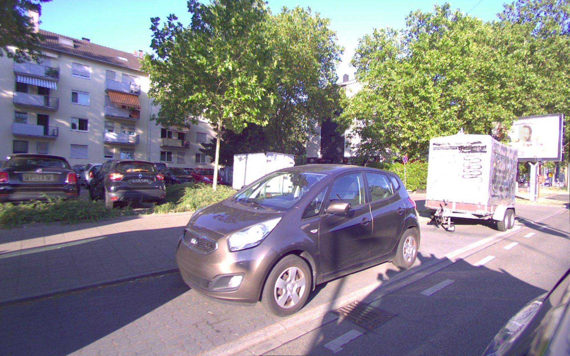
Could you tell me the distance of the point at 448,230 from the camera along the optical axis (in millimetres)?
8015

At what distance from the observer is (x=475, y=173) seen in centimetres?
803

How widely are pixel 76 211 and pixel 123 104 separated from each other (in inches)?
1154

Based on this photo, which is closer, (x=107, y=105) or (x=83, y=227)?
(x=83, y=227)

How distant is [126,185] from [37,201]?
2106 millimetres

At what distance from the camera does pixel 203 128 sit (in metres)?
40.8

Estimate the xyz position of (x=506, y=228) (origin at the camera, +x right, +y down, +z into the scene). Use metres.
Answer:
(6.33, 1.46, 8.30)

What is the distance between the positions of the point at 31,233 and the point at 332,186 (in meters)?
5.71

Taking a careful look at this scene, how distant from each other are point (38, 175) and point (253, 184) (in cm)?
628

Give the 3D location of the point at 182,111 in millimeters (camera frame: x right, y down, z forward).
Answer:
(-9317, -5730, 27696)

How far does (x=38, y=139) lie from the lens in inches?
1153

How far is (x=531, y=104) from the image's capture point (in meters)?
19.2

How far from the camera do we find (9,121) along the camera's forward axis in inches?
1098

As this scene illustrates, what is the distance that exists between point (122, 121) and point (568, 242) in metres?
37.8

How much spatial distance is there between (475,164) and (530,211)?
7.70 m

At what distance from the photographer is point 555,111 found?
72.0ft

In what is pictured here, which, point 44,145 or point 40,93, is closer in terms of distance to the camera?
point 44,145

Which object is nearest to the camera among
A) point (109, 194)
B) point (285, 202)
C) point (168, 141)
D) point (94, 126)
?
point (285, 202)

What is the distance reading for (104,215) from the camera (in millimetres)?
7129

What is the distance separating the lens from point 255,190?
14.1 ft

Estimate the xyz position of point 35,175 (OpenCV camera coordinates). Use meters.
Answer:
(-6.04, 0.03, 7.23)

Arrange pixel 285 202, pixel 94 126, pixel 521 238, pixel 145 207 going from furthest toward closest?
pixel 94 126
pixel 145 207
pixel 521 238
pixel 285 202

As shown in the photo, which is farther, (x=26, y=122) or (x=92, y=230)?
(x=26, y=122)
